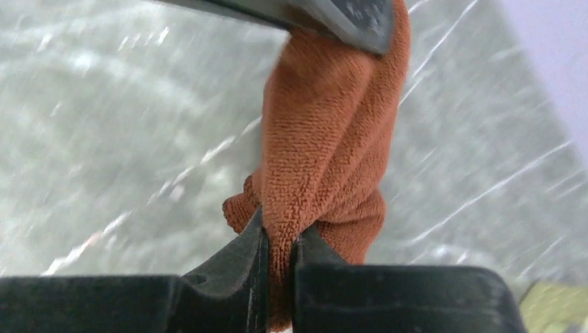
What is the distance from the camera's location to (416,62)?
0.383 metres

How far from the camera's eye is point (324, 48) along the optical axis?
0.114 meters

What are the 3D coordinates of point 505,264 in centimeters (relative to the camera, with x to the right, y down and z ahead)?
(25.6, 11.9, 41.5)

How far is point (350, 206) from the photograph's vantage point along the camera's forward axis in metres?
0.133

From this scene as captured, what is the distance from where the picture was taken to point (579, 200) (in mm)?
474

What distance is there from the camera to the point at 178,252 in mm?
282

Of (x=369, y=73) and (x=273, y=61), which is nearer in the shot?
(x=369, y=73)

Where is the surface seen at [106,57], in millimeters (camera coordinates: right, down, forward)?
(-145, -84, 272)

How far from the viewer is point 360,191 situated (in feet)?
0.427

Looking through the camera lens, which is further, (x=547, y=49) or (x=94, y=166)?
(x=547, y=49)

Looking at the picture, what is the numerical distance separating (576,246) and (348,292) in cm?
58.7

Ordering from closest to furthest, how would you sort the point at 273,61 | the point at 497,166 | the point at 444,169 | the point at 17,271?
the point at 17,271 < the point at 273,61 < the point at 444,169 < the point at 497,166

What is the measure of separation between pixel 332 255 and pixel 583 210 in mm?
554

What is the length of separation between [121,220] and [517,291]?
0.447 m

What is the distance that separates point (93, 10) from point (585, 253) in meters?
0.642

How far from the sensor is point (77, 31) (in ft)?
0.873

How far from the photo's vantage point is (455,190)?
0.394m

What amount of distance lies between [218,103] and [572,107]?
18.11 inches

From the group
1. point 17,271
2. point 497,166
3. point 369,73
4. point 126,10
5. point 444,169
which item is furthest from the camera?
point 497,166

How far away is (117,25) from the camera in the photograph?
0.276 m

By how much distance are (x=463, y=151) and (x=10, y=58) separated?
42.8 cm

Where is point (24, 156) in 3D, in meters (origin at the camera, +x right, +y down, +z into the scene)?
(-0.190, -0.007, 0.249)
